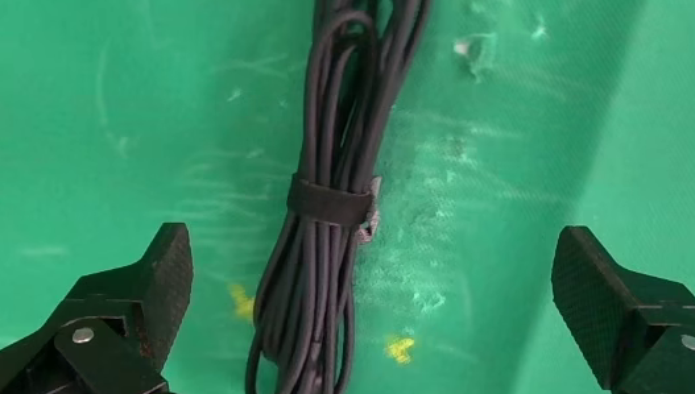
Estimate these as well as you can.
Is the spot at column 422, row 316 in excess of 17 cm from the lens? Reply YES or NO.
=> YES
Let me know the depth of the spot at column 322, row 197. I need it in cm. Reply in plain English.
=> It's about 20.0 cm away.
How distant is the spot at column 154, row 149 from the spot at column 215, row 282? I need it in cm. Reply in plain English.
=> That's roughly 5.8 cm.
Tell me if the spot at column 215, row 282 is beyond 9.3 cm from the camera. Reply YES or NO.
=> YES
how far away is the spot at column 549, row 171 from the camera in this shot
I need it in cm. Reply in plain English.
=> Maybe 21.6 cm.
